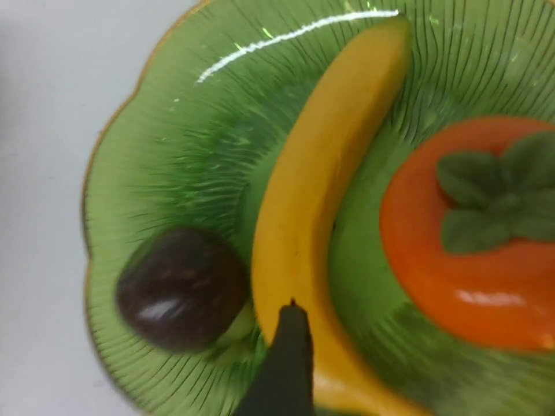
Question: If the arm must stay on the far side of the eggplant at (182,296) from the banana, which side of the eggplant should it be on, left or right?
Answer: left

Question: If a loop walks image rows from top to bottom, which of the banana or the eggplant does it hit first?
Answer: the banana

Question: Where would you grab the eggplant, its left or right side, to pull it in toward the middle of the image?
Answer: right

